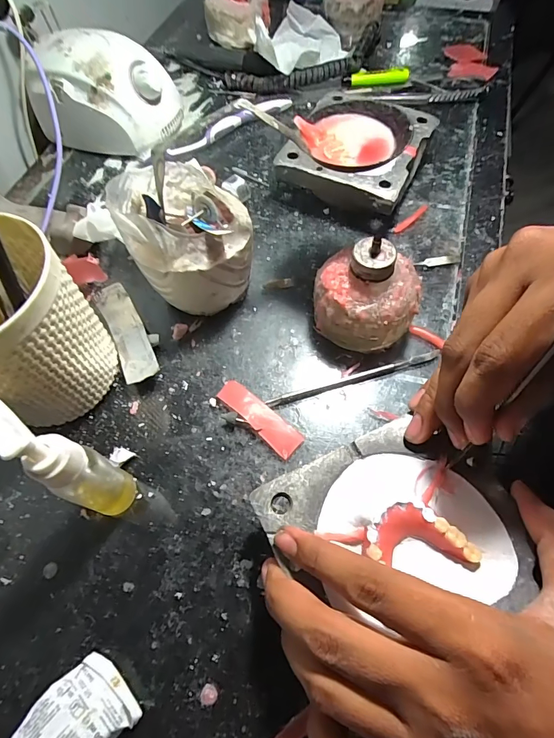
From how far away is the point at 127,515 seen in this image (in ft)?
0.82

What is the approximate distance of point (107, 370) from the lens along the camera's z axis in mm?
279

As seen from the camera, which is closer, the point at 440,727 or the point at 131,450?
the point at 440,727

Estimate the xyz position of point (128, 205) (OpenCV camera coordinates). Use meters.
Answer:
(-0.104, -0.115, 0.273)

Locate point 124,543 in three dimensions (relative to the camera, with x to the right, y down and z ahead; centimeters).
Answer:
(-9.6, 11.0, 24.4)

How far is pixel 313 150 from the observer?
9.96 inches

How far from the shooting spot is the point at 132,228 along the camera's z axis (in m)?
0.24

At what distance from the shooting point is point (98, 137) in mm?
411

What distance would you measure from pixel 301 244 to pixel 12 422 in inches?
10.69

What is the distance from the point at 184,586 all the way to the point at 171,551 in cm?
2.2

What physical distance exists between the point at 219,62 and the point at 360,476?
524 mm

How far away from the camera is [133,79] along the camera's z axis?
384 mm

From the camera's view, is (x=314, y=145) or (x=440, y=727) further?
(x=314, y=145)

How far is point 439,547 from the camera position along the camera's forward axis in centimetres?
20.6

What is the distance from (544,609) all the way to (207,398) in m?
0.22

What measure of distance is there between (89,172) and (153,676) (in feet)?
1.47

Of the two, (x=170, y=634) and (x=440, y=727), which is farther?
(x=170, y=634)

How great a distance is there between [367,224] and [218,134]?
20.5 cm

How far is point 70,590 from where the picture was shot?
9.14 inches

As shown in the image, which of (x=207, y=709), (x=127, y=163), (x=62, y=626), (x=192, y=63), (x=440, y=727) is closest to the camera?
(x=440, y=727)

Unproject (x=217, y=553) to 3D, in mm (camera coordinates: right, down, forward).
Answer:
(-36, 113, 239)

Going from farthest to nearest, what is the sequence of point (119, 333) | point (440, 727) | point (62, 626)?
point (119, 333) → point (62, 626) → point (440, 727)

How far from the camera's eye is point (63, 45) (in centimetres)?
38.4
